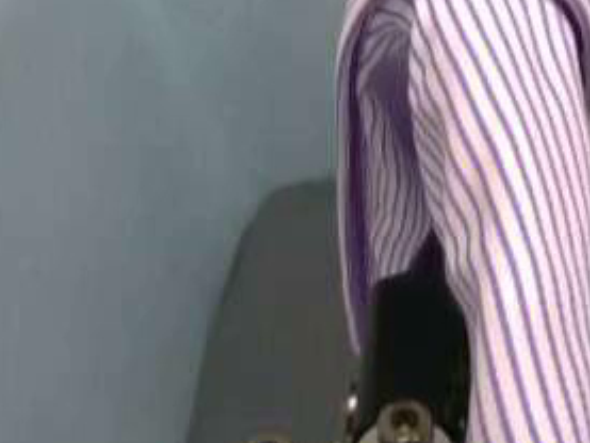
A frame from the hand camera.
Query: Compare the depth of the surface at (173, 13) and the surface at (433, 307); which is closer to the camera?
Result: the surface at (433, 307)
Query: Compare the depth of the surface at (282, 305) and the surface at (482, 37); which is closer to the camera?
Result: the surface at (482, 37)
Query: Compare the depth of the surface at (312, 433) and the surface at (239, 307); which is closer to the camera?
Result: the surface at (312, 433)
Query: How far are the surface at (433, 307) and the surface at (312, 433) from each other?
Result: ~553 millimetres
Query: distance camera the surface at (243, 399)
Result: ~699 millimetres
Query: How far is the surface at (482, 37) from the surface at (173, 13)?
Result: ~670 millimetres
